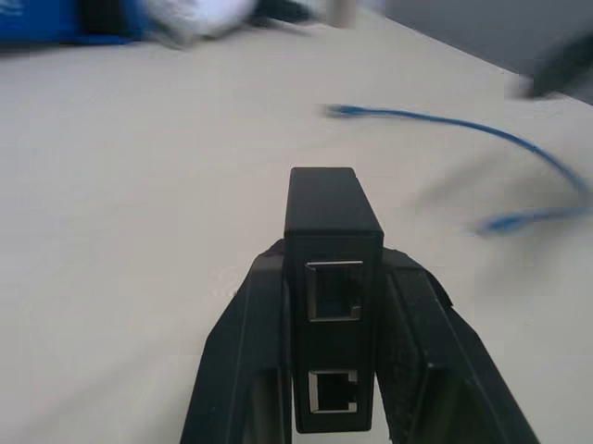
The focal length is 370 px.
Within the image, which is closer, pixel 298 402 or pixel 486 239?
pixel 298 402

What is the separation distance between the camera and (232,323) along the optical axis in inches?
2.52

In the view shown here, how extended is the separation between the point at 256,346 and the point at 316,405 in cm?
3.1

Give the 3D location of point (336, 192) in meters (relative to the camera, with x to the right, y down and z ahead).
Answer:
(0.010, -0.008, 0.093)

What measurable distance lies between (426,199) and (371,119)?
13.1 cm

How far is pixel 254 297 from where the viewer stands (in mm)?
69

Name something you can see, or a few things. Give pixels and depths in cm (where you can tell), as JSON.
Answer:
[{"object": "blue cord", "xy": [416, 117]}, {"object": "box", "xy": [334, 269], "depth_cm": 7.1}]

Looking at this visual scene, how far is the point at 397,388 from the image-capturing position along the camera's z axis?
6.6 centimetres

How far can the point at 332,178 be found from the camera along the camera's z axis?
0.103 metres

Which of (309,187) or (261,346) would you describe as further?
(309,187)

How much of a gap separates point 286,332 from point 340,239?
2.0 cm

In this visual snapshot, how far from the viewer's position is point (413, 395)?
60mm

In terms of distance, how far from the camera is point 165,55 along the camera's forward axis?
45.4cm

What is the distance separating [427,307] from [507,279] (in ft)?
0.673

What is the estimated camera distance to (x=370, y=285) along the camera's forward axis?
7.2cm

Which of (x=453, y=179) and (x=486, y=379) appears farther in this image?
(x=453, y=179)

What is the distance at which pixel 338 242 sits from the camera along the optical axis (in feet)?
0.232

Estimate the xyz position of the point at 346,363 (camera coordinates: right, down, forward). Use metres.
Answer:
(0.010, 0.030, 0.078)
